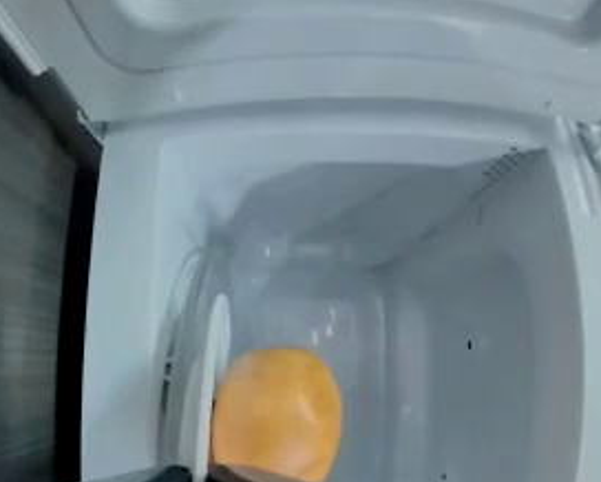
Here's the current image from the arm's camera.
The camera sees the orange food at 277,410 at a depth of 0.12 m.
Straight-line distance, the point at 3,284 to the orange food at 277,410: 0.12 m.
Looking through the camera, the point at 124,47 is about 0.10 m away.
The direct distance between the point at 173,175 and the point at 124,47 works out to 0.06 m.
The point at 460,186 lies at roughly 0.20 m from the camera.
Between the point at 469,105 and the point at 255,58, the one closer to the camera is the point at 255,58.
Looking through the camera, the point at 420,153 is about 0.17 m away.
